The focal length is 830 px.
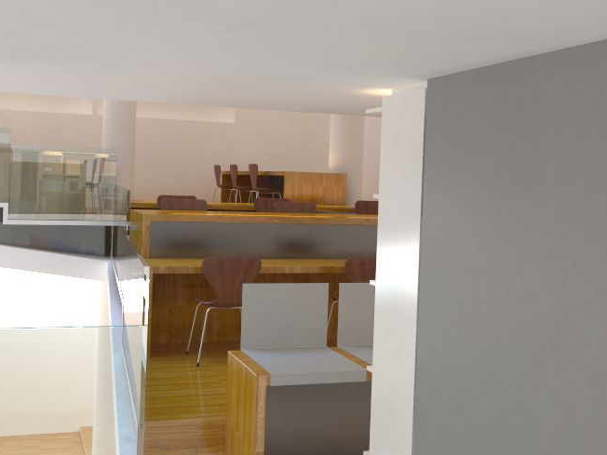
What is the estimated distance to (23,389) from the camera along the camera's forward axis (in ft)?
12.2

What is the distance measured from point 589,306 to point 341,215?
4.96 m

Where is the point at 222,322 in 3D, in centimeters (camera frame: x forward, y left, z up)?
(606, 59, -69)

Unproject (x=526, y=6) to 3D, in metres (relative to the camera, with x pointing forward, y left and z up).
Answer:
(1.59, -0.43, 0.43)

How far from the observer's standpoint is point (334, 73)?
8.82 ft

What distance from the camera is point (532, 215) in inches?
85.4

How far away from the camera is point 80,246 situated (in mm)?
9004

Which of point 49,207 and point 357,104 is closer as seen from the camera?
point 357,104

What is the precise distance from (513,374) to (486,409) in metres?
0.18

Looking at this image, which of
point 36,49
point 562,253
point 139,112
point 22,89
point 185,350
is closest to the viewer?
point 562,253

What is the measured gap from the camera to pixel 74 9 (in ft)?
5.81

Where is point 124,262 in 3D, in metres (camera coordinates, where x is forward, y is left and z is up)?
(5.95, 1.29, -0.25)

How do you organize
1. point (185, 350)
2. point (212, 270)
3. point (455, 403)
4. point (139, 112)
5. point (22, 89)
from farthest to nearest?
point (139, 112), point (185, 350), point (212, 270), point (22, 89), point (455, 403)

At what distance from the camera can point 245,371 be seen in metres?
3.82

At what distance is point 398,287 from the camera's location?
2.93m

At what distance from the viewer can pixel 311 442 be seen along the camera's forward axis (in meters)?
4.29

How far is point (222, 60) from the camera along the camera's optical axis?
2.46 metres

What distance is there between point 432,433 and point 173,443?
5.90ft

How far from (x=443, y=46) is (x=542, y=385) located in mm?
900

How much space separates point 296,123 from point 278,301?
935 cm

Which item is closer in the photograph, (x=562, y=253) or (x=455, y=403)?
(x=562, y=253)

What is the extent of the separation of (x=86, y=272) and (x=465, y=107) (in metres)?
6.94

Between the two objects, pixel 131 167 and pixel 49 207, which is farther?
pixel 131 167
